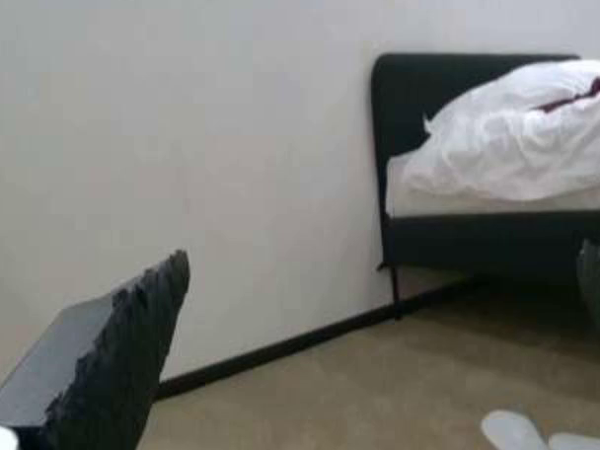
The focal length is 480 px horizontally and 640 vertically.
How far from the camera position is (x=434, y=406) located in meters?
1.135

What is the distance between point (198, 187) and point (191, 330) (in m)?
0.339

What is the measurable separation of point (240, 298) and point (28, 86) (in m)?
0.740

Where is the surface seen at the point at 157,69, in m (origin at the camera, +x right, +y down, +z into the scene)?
(-0.424, -0.349, 1.528)

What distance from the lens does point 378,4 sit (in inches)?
73.73

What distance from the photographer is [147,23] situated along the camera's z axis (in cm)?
151.8

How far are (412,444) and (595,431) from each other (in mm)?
373

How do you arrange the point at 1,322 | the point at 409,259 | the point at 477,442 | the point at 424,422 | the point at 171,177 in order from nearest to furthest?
the point at 477,442
the point at 424,422
the point at 1,322
the point at 171,177
the point at 409,259

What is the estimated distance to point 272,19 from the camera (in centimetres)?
169.8

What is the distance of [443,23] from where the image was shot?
79.42 inches

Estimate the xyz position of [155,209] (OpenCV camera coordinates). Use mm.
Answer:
(-431, -32, 1511)

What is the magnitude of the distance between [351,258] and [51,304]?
39.18 inches

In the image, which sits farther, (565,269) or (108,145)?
(108,145)

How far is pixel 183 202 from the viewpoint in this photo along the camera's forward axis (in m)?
1.551

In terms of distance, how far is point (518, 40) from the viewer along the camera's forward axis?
88.09 inches

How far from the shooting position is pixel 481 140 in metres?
1.393

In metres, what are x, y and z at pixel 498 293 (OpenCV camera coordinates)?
(0.849, 0.218, 1.958)

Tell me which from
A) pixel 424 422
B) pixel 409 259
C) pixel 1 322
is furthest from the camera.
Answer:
pixel 409 259

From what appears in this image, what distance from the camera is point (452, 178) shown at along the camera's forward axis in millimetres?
1466

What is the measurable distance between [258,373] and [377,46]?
40.67 inches

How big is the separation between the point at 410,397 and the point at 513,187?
1.678 feet

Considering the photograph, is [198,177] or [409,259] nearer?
[198,177]
